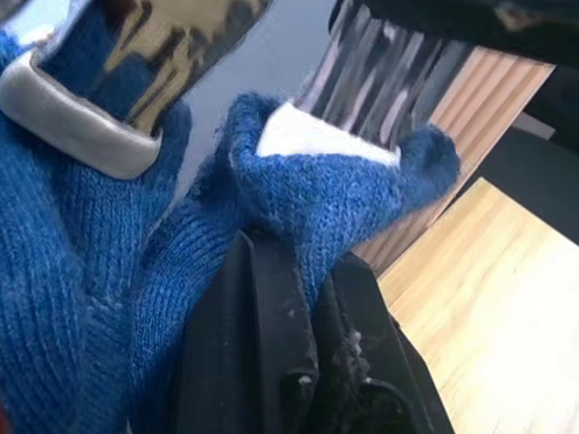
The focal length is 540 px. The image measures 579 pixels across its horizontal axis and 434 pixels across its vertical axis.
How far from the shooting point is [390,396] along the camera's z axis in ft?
0.205

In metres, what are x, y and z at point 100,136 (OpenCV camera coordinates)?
(-0.024, -0.010, 0.067)

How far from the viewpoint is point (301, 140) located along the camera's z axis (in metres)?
0.084

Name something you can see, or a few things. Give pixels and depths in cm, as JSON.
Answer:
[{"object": "metal clip", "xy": [382, 62], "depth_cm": 7.9}]

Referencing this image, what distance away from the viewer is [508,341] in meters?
0.319

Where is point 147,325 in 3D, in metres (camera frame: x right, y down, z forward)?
(-0.021, 0.016, 0.080)

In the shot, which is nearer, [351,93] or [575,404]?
[351,93]

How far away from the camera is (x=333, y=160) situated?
0.080m

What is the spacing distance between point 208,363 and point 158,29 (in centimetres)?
4.0

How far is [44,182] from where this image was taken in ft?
0.216

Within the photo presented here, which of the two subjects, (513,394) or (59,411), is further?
(513,394)

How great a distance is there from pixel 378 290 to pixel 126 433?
43mm

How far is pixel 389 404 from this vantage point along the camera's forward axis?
0.205ft

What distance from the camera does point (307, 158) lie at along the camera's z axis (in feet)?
0.266

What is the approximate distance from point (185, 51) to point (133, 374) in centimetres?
4.7

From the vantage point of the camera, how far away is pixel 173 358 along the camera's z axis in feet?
0.259

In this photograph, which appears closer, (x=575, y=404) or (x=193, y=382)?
(x=193, y=382)
